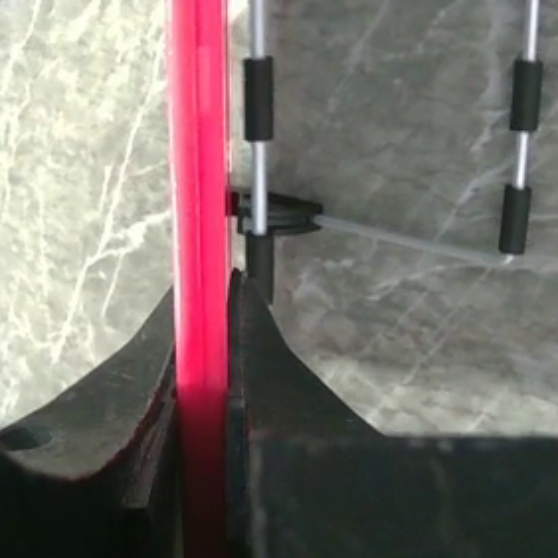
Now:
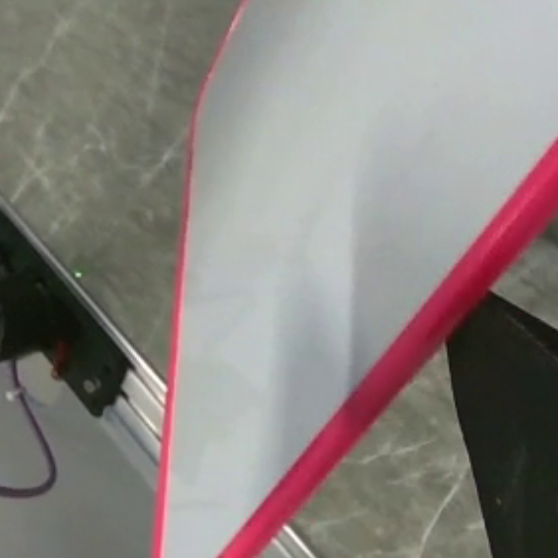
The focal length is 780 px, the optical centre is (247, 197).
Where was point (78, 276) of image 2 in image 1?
hidden
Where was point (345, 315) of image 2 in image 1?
out of view
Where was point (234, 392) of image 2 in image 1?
out of view
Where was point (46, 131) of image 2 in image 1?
out of view
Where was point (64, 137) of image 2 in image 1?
out of view
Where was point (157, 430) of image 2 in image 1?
out of view
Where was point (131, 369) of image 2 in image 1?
hidden
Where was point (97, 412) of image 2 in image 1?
out of view
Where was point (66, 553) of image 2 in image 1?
out of view
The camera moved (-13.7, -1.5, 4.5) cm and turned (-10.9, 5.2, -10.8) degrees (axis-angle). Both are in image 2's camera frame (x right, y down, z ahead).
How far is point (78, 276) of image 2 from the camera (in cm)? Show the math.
Same point in image 1: hidden, so can't triangulate
Estimated depth ≈ 61.5 cm
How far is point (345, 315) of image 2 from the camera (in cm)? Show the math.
Same point in image 1: out of view, so can't triangulate
Estimated depth ≈ 15.3 cm
